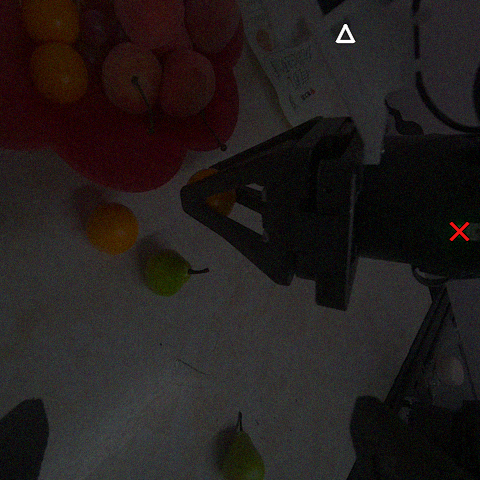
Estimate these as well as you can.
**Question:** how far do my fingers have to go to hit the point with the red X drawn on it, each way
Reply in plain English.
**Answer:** The fingertips need to go 10.6 cm right, 3.1 cm up and 5.3 cm forward.

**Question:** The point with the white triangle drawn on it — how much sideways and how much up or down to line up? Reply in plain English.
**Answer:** 6.4 cm right and 9.7 cm up should do it.

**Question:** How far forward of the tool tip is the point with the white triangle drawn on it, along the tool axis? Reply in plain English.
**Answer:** 9.5 cm in the pointing direction.

